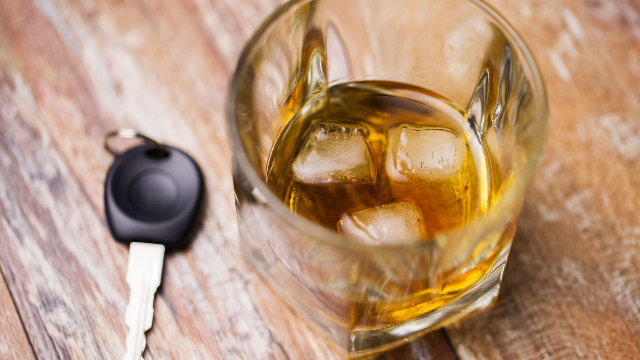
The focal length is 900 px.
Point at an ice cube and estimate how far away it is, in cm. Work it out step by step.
Location: (384, 224)
Edges: (338, 227), (423, 221)
Apparent size = sqrt((423 - 338)**2 + (227 - 221)**2) = 85 px
Real size ~ 2.5 cm
Distance = focal length * real size / apparent size = 900 * 2.5 / 85 = 26.5 cm
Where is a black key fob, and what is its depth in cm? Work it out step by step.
Location: (153, 195)
Edges: (143, 241), (164, 145)
Apparent size = sqrt((164 - 143)**2 + (241 - 145)**2) = 98 px
Real size ~ 3.2 cm
Distance = focal length * real size / apparent size = 900 * 3.2 / 98 = 29.4 cm
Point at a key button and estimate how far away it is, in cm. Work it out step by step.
Location: (153, 191)
Edges: (128, 196), (178, 187)
Apparent size = sqrt((178 - 128)**2 + (196 - 187)**2) = 51 px
Real size ~ 1.7 cm
Distance = focal length * real size / apparent size = 900 * 1.7 / 51 = 30.0 cm
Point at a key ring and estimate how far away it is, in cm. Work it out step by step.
Location: (129, 136)
Edges: (104, 138), (162, 145)
Apparent size = sqrt((162 - 104)**2 + (145 - 138)**2) = 58 px
Real size ~ 1.9 cm
Distance = focal length * real size / apparent size = 900 * 1.9 / 58 = 29.5 cm
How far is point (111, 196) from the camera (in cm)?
29.5
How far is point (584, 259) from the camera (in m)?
0.29
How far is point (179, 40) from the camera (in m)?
0.32
